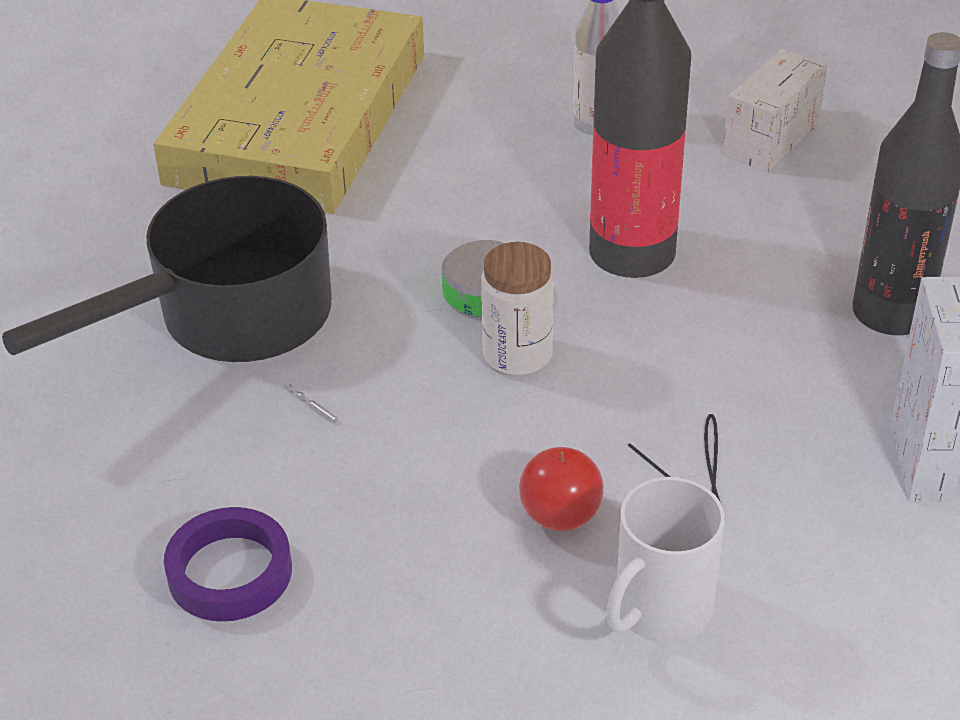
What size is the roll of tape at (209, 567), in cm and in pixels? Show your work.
Actual size ≈ 10.2 cm
Opposite edges: (166, 576), (289, 552)
Apparent size = √((289 - 166)² + (576 - 552)²) = 125 px
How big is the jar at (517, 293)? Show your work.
Actual size ≈ 12.4 cm
Opposite edges: (517, 242), (517, 374)
Apparent size = 374 - 242 = 132 px
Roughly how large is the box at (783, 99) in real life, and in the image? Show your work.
Actual size ≈ 14.3 cm
Opposite edges: (725, 155), (822, 63)
Apparent size = √((822 - 725)² + (155 - 63)²) = 134 px
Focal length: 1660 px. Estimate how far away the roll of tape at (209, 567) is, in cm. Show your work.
Depth = focal length × actual size / apparent size = 1660 × 10.2 / 125 = 135.5 cm
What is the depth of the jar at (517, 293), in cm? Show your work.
Depth = focal length × actual size / apparent size = 1660 × 12.4 / 132 = 155.9 cm
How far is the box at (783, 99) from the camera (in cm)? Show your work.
Depth = focal length × actual size / apparent size = 1660 × 14.3 / 134 = 177.1 cm
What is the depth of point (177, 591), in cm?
134.7
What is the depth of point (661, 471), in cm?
145.9
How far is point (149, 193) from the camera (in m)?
1.775
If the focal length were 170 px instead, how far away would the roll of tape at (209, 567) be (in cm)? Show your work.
Depth = focal length × actual size / apparent size = 170 × 10.2 / 125 = 13.9 cm
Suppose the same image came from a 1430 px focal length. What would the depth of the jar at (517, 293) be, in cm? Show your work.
Depth = focal length × actual size / apparent size = 1430 × 12.4 / 132 = 134.3 cm
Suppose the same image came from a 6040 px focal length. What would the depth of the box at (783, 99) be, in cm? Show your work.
Depth = focal length × actual size / apparent size = 6040 × 14.3 / 134 = 644.6 cm
